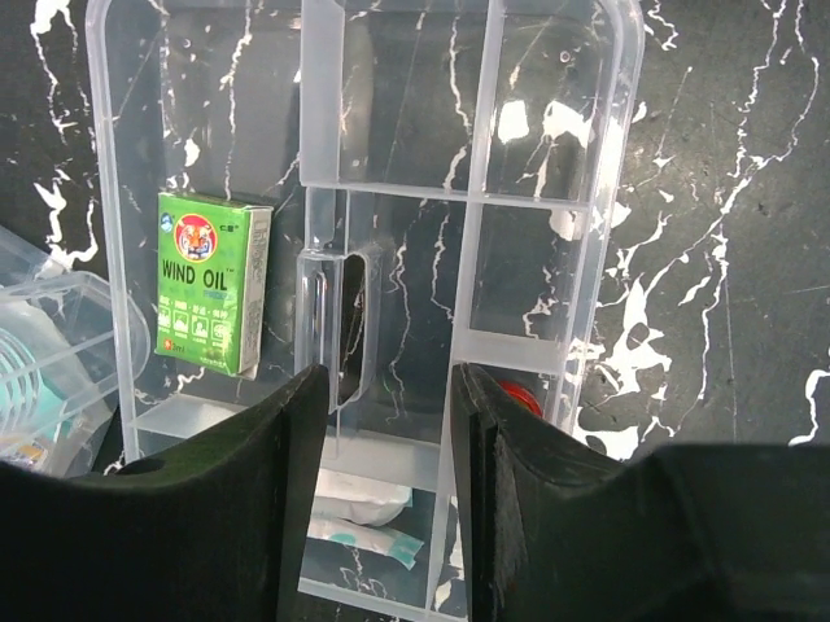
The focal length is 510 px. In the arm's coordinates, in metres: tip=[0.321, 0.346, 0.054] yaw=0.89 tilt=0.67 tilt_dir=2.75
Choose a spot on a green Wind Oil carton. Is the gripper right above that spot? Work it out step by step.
Green Wind Oil carton: pixel (212, 239)
Spot straight below the gripper: (412, 339)
Error right in the image: about -0.062 m
Error up in the image: about 0.036 m
Image right, in the arm's axes = (cos(yaw), sin(yaw)) = (cos(0.89), sin(0.89)) = (0.629, 0.777)
Image up, in the arm's axes = (-sin(yaw), cos(yaw)) = (-0.777, 0.629)
Move = error right * image right + error up * image up = -0.062 * (0.629, 0.777) + 0.036 * (-0.777, 0.629) = (-0.067, -0.026) m
Target = tip + move = (0.321, 0.346) + (-0.067, -0.026) = (0.254, 0.320) m
Length of the move = sqrt((-0.067)^2 + (-0.026)^2) = 0.072 m
Lined up (within 0.02 m)? 0.072 >= 0.02, so no
